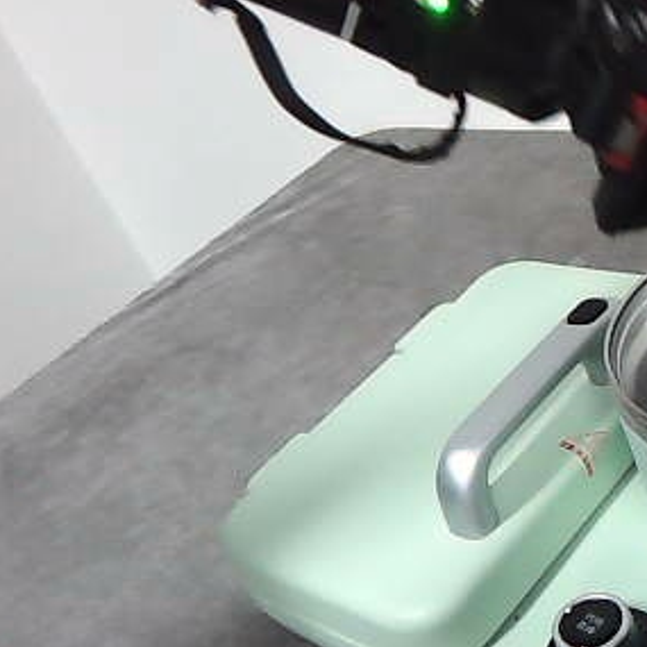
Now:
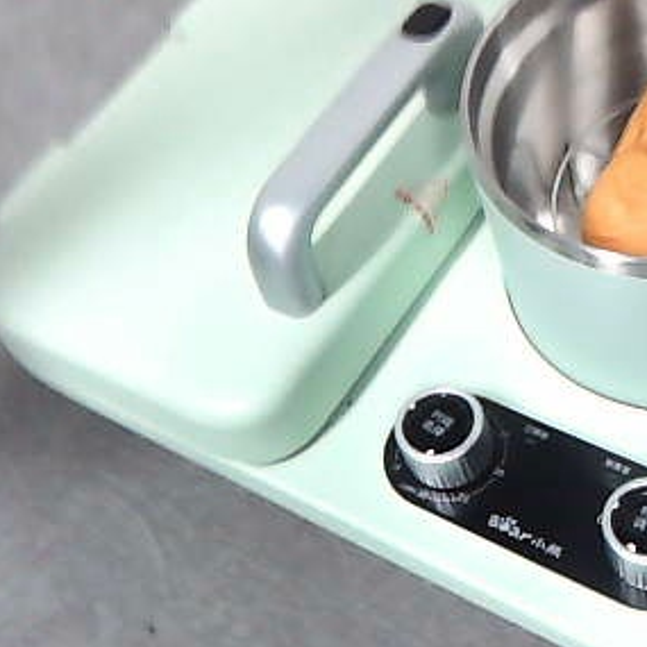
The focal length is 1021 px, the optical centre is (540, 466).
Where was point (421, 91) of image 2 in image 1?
[583, 364]
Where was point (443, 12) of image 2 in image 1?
[602, 304]
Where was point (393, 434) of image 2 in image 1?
[552, 638]
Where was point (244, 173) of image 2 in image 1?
[441, 438]
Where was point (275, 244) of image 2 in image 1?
[459, 478]
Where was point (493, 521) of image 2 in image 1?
out of view
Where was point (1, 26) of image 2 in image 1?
[269, 366]
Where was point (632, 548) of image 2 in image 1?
out of view
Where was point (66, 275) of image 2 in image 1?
[297, 520]
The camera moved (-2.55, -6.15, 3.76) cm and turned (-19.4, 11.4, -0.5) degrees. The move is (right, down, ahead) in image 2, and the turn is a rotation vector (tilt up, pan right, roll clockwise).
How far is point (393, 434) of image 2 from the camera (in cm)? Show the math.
In image 1: (552, 638)
Lens distortion: small
Without the rotation = (552, 638) rotated by (19.4, -11.4, 0.5) degrees = (345, 287)
Shift in y = 287 - 434 = -147 px
Pixels from centre = 287 - 466 = -179 px
Depth = (focal length · move down - pixels from centre · move ahead) / shift = (1021 · (-6.15) - (-179) · 3.76) / (-147) = (-6279.15 - (-673.04)) / (-147) = -5606.11 / (-147) = 38.1 cm
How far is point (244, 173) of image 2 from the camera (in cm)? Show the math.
In image 1: (441, 438)
Lens distortion: small
Without the rotation = (441, 438) rotated by (19.4, -11.4, 0.5) degrees = (214, 62)
Shift in y = 62 - 173 = -111 px
Pixels from centre = 62 - 466 = -404 px
Depth = (focal length · move down - pixels from centre · move ahead) / shift = (1021 · (-6.15) - (-404) · 3.76) / (-111) = (-6279.15 - (-1519.04)) / (-111) = -4760.11 / (-111) = 42.9 cm
